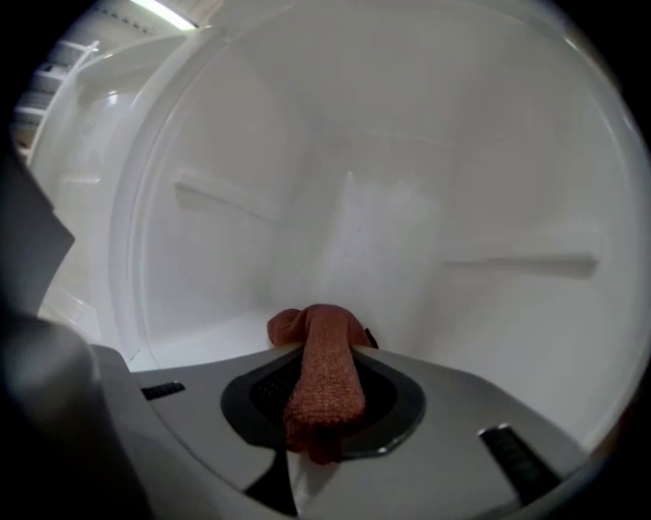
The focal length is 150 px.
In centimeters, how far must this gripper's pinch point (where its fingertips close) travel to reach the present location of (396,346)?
10.6

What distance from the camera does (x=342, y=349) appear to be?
0.249ft

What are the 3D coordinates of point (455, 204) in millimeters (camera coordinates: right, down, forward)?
(136, -58, 130)

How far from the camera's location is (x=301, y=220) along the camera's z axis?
190 millimetres

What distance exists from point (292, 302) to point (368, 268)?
0.10 m

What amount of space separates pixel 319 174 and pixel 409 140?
120 mm

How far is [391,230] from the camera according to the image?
0.16 meters

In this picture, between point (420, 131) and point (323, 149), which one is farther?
point (323, 149)

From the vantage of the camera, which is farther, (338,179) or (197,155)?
(338,179)

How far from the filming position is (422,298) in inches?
5.70

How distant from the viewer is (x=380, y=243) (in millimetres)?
162

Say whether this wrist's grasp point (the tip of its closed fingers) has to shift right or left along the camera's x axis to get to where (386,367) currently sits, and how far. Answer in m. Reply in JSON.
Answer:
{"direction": "right", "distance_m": 0.036}

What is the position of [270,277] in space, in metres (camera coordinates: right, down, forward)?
(-0.075, 0.024, 0.196)

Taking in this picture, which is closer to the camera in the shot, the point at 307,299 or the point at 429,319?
the point at 429,319

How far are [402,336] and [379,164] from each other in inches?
7.91

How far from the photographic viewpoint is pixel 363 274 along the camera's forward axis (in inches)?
6.60

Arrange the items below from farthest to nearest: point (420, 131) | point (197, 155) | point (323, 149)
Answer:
point (323, 149) → point (420, 131) → point (197, 155)

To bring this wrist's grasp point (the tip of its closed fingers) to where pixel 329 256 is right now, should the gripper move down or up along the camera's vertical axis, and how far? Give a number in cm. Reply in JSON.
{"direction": "up", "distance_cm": 5.7}

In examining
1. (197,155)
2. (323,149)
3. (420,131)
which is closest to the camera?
(197,155)

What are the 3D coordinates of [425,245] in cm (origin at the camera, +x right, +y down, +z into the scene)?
(10.4, -1.5, 14.5)

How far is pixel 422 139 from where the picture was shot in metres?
0.14

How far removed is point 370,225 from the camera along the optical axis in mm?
165

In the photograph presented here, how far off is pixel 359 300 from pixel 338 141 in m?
0.20

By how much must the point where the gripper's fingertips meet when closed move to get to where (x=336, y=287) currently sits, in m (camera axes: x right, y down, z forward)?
(0.018, -0.020, 0.070)

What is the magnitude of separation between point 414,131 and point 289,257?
220mm

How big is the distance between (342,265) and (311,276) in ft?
0.13

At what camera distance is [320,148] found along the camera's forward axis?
0.592 ft
